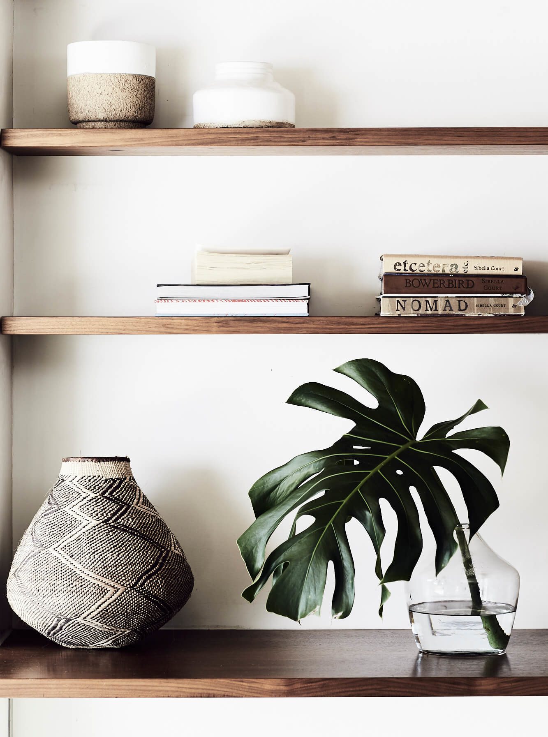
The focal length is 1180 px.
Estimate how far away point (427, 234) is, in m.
2.172
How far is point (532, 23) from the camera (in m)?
2.168
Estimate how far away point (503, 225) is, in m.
2.170
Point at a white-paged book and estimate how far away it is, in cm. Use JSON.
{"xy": [233, 290], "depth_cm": 201.5}
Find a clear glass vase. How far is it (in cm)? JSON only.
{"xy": [464, 601], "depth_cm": 193.1}
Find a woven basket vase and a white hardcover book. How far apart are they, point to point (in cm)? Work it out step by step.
Woven basket vase: pixel (97, 560), depth ≈ 192.5 cm
White hardcover book: pixel (232, 306), depth ≈ 201.4 cm
Difference across the image ≈ 47.1 cm
Depth difference = 201.4 - 192.5 = 8.9 cm
Straight-line distance = sqrt(difference across the image^2 + depth difference^2) = sqrt(47.1^2 + 8.9^2) = 47.9 cm
